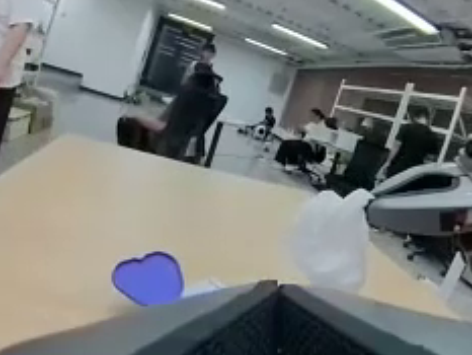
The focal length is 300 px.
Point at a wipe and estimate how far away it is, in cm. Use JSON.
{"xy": [333, 240], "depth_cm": 26.4}
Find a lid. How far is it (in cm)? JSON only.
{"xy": [148, 278], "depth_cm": 37.1}
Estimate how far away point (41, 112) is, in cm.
293.7
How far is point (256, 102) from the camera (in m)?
5.915
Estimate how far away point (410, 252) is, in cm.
320.2
